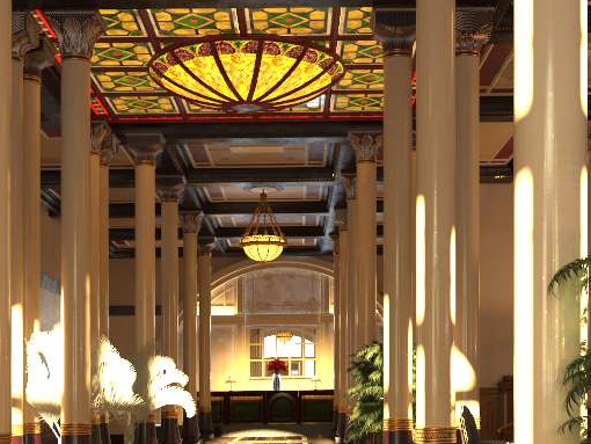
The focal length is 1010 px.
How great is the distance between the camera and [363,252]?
18.0 meters

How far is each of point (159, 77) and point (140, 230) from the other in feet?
11.3

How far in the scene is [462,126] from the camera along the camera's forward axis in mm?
12609

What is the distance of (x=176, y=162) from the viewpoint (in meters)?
20.8

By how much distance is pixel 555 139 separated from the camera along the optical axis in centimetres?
487

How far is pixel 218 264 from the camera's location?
3447 cm

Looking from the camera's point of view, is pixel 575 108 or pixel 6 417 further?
pixel 6 417

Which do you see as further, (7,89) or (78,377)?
(78,377)

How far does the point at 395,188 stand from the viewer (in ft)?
41.0

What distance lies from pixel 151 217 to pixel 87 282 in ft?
19.2

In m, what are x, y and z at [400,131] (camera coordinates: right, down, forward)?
(1.26, -1.07, 12.59)

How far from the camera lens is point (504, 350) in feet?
74.8

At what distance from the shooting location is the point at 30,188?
43.9 feet

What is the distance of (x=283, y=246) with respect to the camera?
80.1 feet

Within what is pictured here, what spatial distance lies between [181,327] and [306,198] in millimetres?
9851

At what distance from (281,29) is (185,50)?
54.8 inches

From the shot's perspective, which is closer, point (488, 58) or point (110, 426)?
point (488, 58)

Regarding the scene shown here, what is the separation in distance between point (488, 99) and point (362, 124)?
245 cm

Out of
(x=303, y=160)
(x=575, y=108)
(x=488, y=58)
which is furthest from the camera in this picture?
(x=303, y=160)

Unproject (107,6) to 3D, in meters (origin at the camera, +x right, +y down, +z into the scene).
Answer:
(-2.28, -2.52, 12.69)

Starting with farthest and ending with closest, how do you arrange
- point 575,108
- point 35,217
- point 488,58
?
point 488,58 → point 35,217 → point 575,108

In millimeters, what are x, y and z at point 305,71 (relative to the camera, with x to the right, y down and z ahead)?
(117, -2116, 15055)

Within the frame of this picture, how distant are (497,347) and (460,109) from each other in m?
11.3
